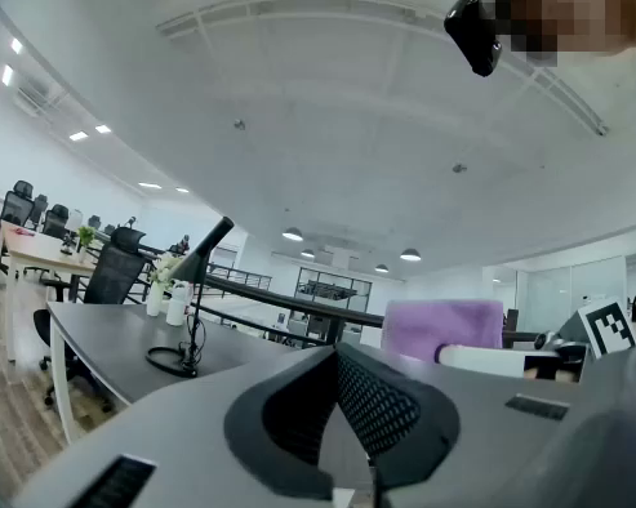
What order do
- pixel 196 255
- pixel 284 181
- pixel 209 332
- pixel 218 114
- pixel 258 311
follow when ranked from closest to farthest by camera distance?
1. pixel 196 255
2. pixel 209 332
3. pixel 218 114
4. pixel 284 181
5. pixel 258 311

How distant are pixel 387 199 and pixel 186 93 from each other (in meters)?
4.25

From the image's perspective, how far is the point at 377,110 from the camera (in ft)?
7.36

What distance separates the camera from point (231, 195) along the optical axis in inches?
163.42

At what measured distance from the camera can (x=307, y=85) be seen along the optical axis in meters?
2.13

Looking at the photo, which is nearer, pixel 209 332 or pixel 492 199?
pixel 209 332

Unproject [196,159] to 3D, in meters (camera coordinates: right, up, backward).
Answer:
(-2.116, 1.602, -2.899)

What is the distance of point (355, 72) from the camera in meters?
1.80

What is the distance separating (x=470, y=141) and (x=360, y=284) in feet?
19.61

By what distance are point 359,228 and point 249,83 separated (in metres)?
4.52

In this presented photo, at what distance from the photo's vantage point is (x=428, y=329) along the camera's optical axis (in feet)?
0.53

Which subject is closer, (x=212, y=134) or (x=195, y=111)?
(x=195, y=111)

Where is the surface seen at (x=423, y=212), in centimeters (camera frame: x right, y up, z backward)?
(247.5, 98.4, -411.5)

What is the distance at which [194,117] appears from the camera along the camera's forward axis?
239.5cm

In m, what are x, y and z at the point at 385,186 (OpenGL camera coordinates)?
(1.398, 1.431, -3.800)

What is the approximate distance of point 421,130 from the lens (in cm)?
231.1

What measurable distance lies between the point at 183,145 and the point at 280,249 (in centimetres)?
541.2

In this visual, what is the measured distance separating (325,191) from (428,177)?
2350mm

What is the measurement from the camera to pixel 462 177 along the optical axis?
2.79m

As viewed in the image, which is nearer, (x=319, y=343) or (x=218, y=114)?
(x=319, y=343)

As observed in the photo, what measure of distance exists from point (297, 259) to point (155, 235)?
507.5cm

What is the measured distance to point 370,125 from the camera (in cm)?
252.4

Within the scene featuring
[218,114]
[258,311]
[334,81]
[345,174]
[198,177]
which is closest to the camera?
[334,81]
